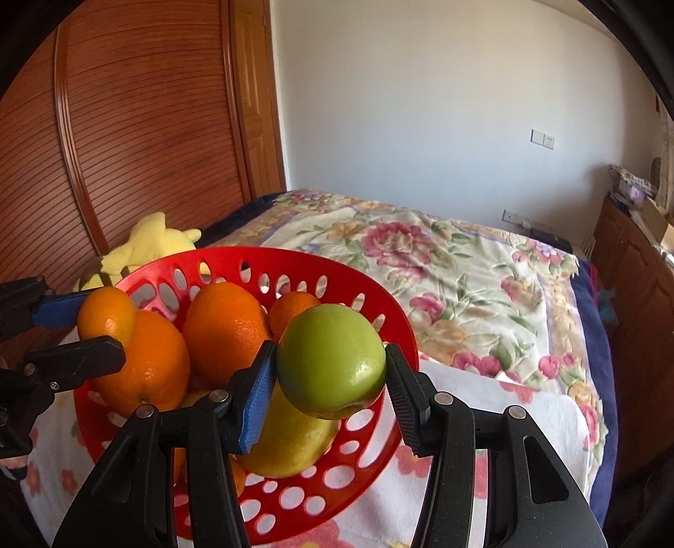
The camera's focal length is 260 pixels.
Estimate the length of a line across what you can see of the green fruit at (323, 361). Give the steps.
Actual size ≈ 4.4 cm
Edge pixels: (276, 361), (385, 361)
Size in pixels = 385 - 276 = 109 px
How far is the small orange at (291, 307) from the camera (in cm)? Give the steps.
Actual size ≈ 4.0 cm
Edge pixels: (269, 327), (308, 293)
Size in pixels = √((308 - 269)² + (327 - 293)²) = 52 px
Distance from the camera = focal length × actual size / size in pixels = 260 × 4.0 / 52 = 20.0 cm
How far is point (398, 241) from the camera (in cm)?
89.5
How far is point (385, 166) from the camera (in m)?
1.712
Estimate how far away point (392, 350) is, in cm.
10.7
